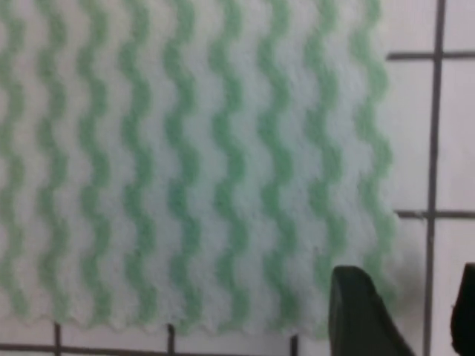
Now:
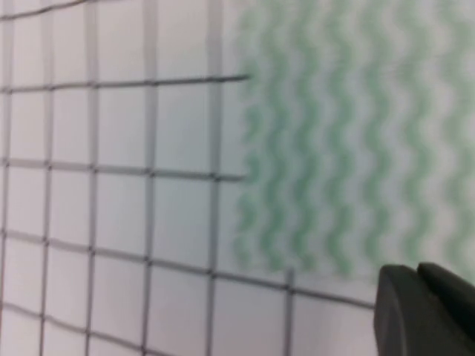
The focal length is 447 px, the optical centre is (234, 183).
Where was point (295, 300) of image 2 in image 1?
out of view
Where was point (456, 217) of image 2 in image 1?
[47, 229]
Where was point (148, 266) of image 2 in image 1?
out of view
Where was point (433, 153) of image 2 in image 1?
[20, 163]
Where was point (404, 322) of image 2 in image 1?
on the gripper
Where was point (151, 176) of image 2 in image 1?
out of view
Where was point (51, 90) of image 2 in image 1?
out of view
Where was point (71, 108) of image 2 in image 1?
out of view
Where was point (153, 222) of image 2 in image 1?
out of view
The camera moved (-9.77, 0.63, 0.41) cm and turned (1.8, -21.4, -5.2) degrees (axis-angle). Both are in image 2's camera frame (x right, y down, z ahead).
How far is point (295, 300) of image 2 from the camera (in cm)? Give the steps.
Same point in image 1: out of view, so can't triangulate
Depth by eye: about 23.1 cm
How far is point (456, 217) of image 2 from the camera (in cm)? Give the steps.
Same point in image 1: (47, 229)
Lens distortion: small
With the camera's turn undone = (47, 229) rotated by (-1.8, 21.4, 5.2) degrees = (220, 231)
Parallax in x = 220 - 456 = -236 px
Pixels from centre = 220 - 234 = -14 px
Depth = (focal length * move right - pixels from centre * move ahead) / parallax = (447 * (-9.77) - (-14) * 0.41) / (-236) = (-4367.19 - (-5.74)) / (-236) = -4361.45 / (-236) = 18.5 cm
